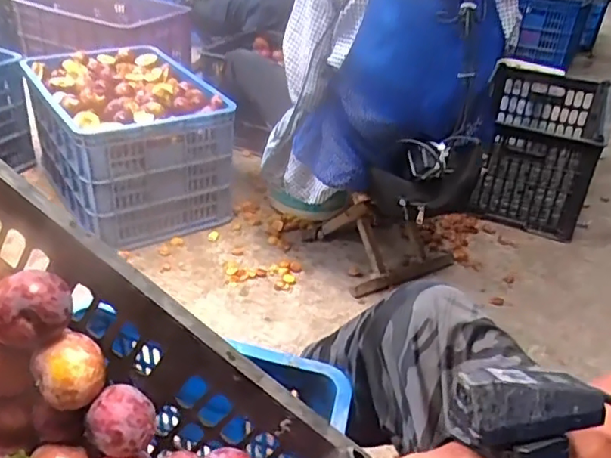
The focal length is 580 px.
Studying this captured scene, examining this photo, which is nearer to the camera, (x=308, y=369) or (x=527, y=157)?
(x=308, y=369)

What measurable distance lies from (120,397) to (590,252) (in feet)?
4.65

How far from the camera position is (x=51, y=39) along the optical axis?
209.4 centimetres

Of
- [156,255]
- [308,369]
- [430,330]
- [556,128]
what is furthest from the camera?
[556,128]

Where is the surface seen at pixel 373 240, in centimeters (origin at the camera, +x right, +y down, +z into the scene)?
(17.5, 3.0, 149.4)

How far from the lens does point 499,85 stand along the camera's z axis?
194.7 centimetres

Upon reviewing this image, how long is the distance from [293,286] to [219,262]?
0.639 feet

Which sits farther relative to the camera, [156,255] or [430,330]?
[156,255]

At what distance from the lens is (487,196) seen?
5.559 ft

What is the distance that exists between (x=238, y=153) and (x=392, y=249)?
622 millimetres

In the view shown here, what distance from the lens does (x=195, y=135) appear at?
132.8cm

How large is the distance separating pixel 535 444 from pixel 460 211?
4.735ft

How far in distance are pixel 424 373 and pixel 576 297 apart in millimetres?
1014

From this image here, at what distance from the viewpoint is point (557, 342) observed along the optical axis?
49.71 inches

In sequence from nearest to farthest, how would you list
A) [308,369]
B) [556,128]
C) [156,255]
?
[308,369]
[156,255]
[556,128]

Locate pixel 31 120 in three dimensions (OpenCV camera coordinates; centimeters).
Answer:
(-75.6, -29.9, 161.0)

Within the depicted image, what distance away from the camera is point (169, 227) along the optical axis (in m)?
1.43

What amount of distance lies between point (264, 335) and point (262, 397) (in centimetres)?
70.9

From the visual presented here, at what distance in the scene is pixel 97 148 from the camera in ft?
3.98

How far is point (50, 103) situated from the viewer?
1302 millimetres

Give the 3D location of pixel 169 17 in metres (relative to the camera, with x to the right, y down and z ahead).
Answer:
(-0.494, -0.772, 2.126)

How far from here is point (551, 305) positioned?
53.15 inches

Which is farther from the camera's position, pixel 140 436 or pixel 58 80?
pixel 58 80
